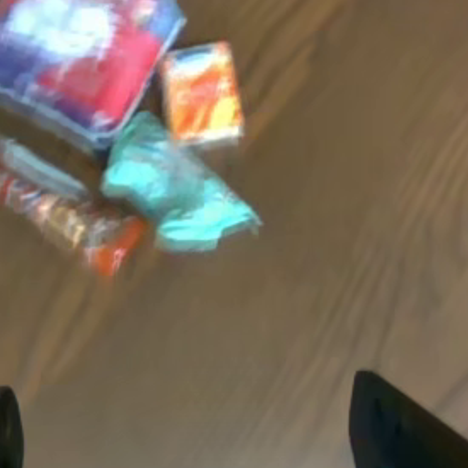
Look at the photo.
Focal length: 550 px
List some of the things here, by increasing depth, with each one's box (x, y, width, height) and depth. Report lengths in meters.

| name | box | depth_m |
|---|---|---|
| teal candy wrapper | [102, 112, 158, 140] | 0.389 |
| small orange packet | [162, 43, 81, 102] | 0.421 |

